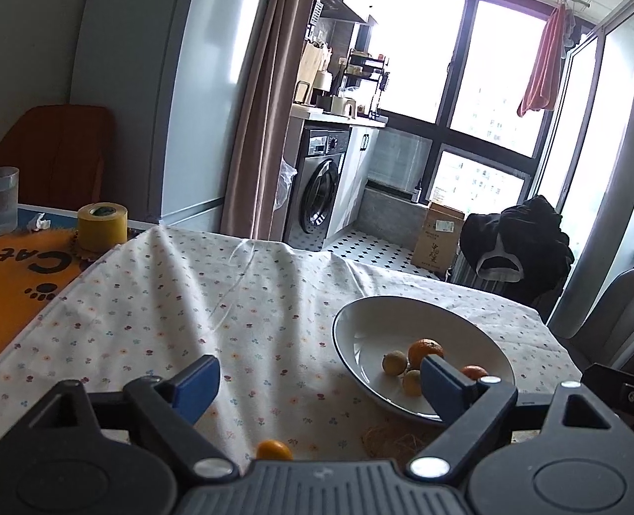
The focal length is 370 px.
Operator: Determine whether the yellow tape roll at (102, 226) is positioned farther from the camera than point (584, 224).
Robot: No
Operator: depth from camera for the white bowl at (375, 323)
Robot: 0.42 metres
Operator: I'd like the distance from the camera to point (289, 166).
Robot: 1.55 metres
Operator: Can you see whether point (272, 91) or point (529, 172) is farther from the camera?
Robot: Point (529, 172)
